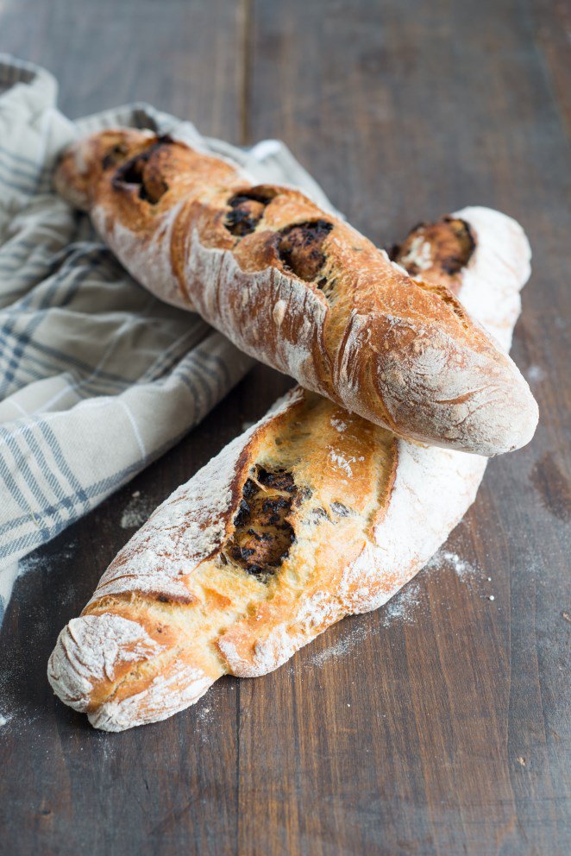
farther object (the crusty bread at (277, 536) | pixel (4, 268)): Pixel (4, 268)
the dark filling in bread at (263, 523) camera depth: 50.7 cm
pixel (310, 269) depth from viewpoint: 54.8 cm
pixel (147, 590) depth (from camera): 48.9 cm
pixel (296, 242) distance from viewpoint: 55.7 cm
